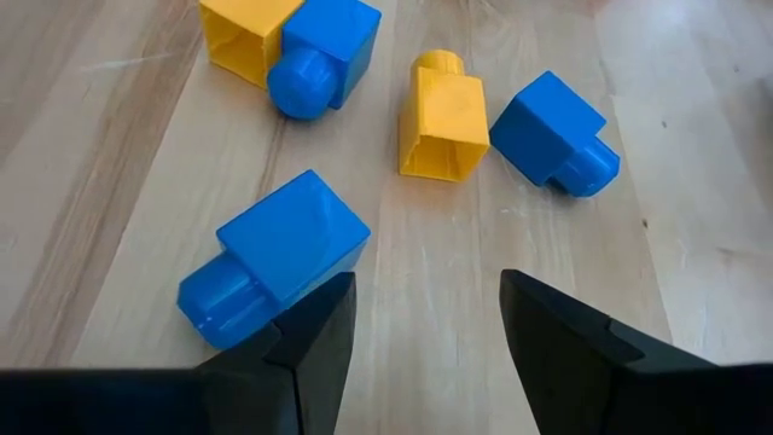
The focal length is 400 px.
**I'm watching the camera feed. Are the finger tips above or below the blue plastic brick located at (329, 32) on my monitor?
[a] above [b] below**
[b] below

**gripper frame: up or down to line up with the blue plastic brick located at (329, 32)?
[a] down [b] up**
[b] up

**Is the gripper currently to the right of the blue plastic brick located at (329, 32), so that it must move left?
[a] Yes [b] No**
[a] Yes

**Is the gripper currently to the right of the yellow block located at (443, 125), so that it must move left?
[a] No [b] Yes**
[a] No

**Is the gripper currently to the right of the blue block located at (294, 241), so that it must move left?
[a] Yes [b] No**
[a] Yes

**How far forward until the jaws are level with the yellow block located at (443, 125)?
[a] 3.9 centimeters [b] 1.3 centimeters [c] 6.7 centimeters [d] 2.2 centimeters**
[c] 6.7 centimeters

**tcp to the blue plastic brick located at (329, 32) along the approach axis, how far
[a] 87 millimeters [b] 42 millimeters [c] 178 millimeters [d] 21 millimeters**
[a] 87 millimeters

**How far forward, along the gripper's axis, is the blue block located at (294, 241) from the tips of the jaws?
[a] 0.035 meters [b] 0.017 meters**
[b] 0.017 meters

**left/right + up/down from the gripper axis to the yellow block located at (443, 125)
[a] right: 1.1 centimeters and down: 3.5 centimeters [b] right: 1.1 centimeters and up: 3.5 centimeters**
[b] right: 1.1 centimeters and up: 3.5 centimeters

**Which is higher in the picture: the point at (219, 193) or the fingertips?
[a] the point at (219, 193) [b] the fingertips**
[a] the point at (219, 193)

